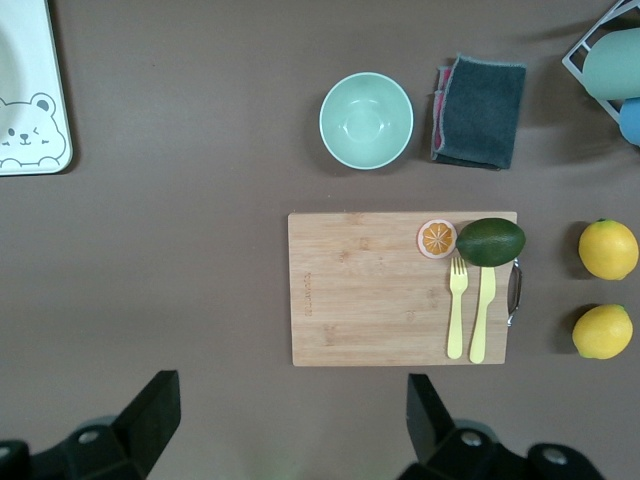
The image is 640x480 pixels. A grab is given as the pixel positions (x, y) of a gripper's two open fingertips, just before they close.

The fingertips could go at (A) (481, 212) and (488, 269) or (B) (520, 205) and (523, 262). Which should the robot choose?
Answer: A

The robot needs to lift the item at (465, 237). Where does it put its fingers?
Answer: [[487, 210], [487, 270]]

